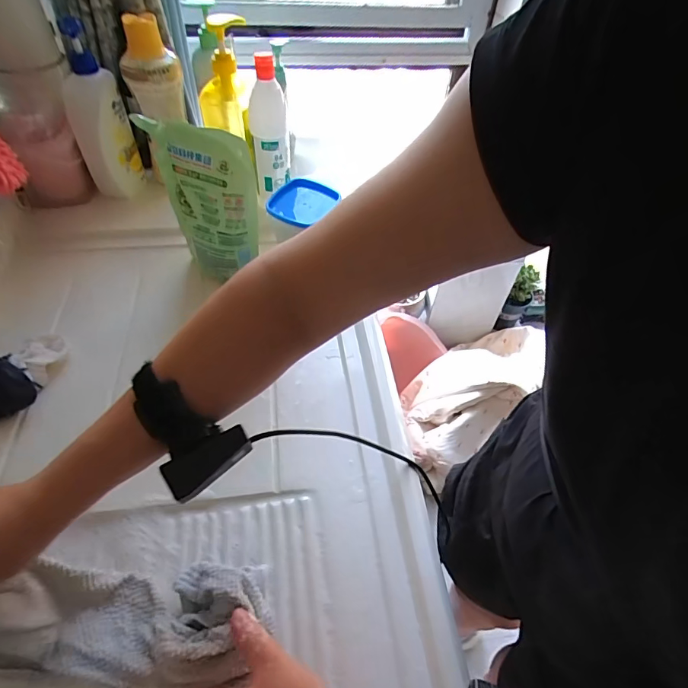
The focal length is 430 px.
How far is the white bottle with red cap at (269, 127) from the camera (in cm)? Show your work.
Edges: (255, 52), (270, 197)
Physical size ≈ 22.5 cm
Size in the image = √((270 − 255)² + (197 − 52)²) = 146 px
Depth = focal length × physical size ÷ size in the image = 430 × 22.5 ÷ 146 = 66.3 cm
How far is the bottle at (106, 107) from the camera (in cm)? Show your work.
Edges: (65, 17), (125, 198)
Physical size ≈ 29.1 cm
Size in the image = √((125 − 65)² + (198 − 17)²) = 191 px
Depth = focal length × physical size ÷ size in the image = 430 × 29.1 ÷ 191 = 65.5 cm
